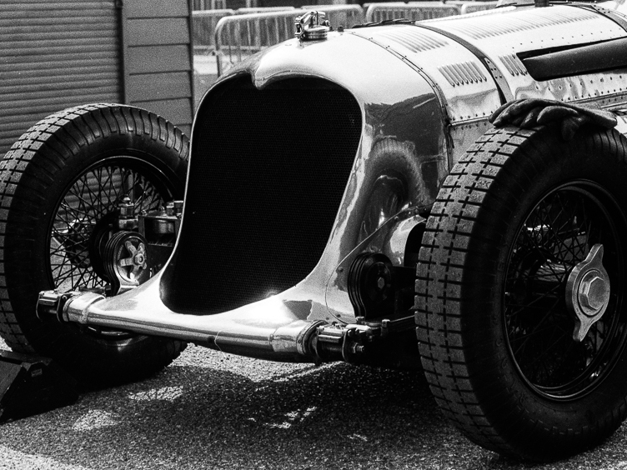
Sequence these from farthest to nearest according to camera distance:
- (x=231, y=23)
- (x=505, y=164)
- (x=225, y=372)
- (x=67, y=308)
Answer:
(x=231, y=23), (x=225, y=372), (x=67, y=308), (x=505, y=164)

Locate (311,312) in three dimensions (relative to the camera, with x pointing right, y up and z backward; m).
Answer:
(-0.01, -0.27, -3.67)

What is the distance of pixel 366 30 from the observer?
4.26 metres

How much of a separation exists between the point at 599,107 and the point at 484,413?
1.77 metres

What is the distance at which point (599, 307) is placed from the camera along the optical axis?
361cm

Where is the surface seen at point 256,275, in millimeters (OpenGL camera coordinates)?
(-213, -151, -4008)

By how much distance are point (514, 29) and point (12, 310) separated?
2.33 m

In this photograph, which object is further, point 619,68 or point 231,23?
point 231,23

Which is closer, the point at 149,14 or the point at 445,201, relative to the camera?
the point at 445,201

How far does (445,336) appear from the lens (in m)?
3.22

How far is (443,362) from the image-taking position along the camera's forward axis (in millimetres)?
3227

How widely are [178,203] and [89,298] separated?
67 centimetres

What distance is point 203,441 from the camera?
3863 mm

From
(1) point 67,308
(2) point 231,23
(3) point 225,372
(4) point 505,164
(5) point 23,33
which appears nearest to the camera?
(4) point 505,164

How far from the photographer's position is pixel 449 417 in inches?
131

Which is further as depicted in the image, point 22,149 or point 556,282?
point 22,149

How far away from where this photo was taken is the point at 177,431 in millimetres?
3978

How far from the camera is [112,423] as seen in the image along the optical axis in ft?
13.4

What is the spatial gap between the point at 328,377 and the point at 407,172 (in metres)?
1.10

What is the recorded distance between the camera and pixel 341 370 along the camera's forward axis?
15.2 ft

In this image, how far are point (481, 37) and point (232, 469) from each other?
78.4 inches

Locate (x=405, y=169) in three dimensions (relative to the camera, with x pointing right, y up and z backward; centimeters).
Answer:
(33, 23, -385)

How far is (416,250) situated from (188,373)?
1.40 meters
